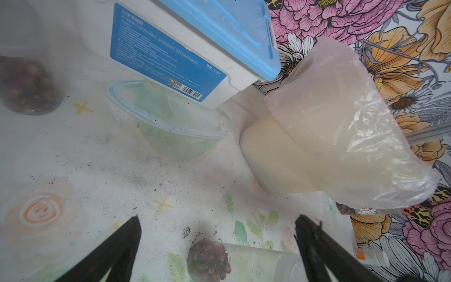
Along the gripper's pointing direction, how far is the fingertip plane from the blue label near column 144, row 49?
Approx. 8.6 inches
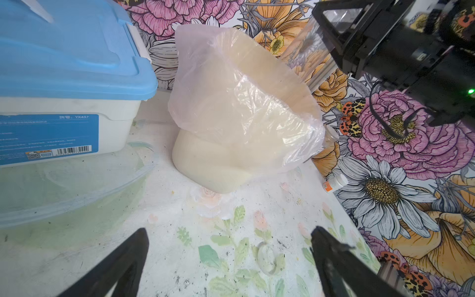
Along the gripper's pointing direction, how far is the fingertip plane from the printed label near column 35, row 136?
Approx. 5.5 inches
